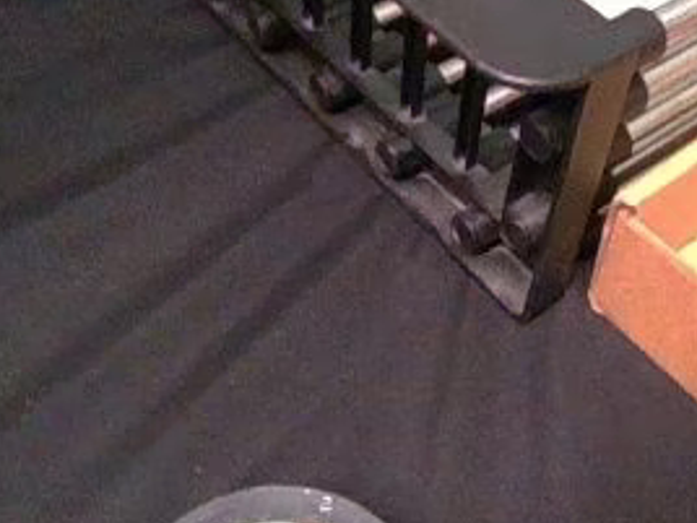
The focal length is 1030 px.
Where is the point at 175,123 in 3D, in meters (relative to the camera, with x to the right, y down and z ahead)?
(-0.049, -0.040, 0.303)

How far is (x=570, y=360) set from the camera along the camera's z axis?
0.25 m

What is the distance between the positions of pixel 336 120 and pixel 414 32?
0.164 ft

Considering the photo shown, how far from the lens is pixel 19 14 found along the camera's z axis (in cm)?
33.4

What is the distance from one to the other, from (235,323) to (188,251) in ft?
0.09

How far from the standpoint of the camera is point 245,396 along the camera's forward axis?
246 mm

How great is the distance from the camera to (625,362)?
0.25 meters

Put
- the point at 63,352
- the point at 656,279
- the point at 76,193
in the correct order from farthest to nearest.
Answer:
the point at 76,193
the point at 63,352
the point at 656,279

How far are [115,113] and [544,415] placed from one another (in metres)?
0.15

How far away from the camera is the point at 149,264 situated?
27.1cm

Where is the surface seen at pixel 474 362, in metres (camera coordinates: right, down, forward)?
(0.031, 0.025, 0.252)

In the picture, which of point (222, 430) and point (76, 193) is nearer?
point (222, 430)

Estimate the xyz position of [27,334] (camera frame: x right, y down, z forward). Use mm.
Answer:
(-78, 18, 259)

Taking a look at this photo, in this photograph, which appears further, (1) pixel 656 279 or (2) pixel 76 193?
(2) pixel 76 193

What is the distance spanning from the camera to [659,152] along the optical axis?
24.6cm

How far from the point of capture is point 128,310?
263 millimetres

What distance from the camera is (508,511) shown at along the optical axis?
0.746 feet

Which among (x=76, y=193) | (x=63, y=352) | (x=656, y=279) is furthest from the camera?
(x=76, y=193)

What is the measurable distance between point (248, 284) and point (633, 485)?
108mm

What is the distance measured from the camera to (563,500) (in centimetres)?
22.9

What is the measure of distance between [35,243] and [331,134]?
86 millimetres

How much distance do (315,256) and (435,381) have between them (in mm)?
49
